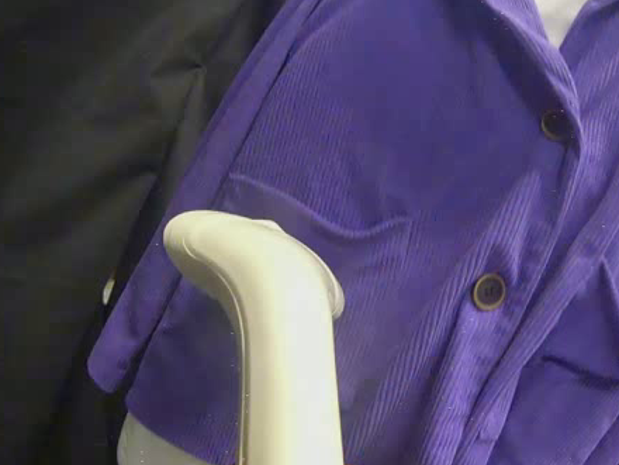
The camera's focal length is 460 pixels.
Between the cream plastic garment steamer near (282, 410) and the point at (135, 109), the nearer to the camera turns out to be the cream plastic garment steamer near (282, 410).
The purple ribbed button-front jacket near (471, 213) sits 25.8 centimetres from the camera.
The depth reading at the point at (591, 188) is 23.2 centimetres.
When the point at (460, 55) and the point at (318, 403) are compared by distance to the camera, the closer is the point at (318, 403).
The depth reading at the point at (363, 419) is 24.9 centimetres.
